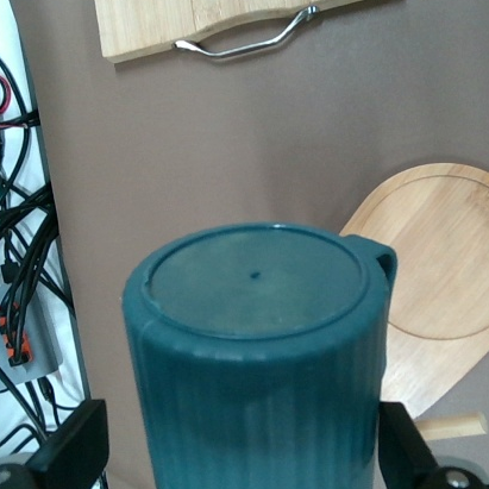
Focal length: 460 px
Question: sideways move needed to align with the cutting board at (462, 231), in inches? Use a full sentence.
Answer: The left/right displacement of the cutting board at (462, 231) relative to the tool tip is 5.7 inches to the right.

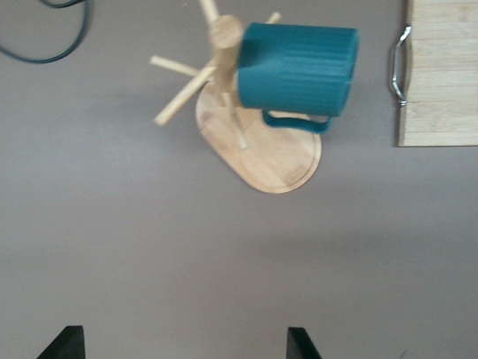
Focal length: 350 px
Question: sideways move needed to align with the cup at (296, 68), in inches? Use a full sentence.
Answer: The left/right displacement of the cup at (296, 68) relative to the tool tip is 3.5 inches to the right.

